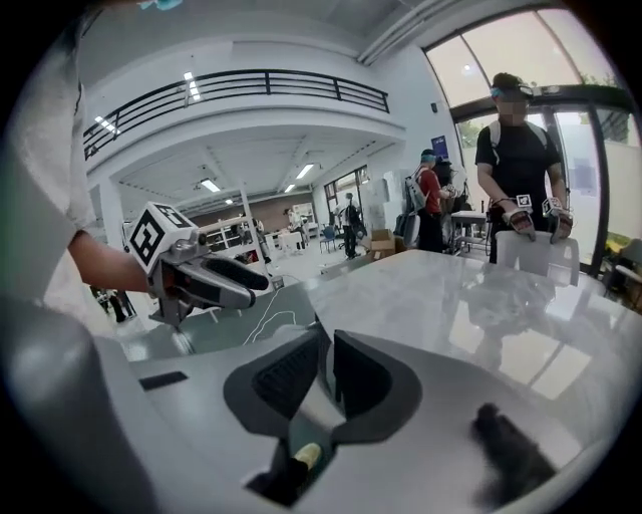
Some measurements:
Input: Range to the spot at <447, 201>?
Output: By my estimate, the spot at <447, 201> is 7.0 feet from the camera.
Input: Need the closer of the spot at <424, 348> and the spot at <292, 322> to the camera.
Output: Between the spot at <424, 348> and the spot at <292, 322>, the one more in the foreground is the spot at <424, 348>.
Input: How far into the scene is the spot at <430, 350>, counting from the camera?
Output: The spot at <430, 350> has a depth from the camera of 0.8 feet.
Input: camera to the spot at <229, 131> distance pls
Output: The spot at <229, 131> lies at roughly 5.1 feet from the camera.
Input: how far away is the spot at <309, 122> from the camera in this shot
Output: The distance between the lens and the spot at <309, 122> is 6.4 feet.
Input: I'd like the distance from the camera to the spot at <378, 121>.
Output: Relative to the camera, the spot at <378, 121> sits at a depth of 7.8 feet.
